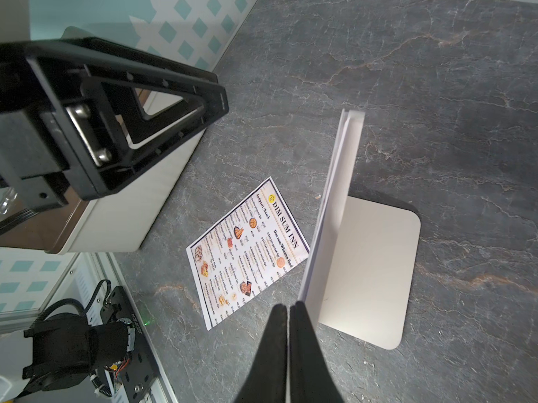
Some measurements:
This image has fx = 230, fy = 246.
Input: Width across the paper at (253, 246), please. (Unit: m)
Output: 0.142
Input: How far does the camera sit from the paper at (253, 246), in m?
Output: 0.375
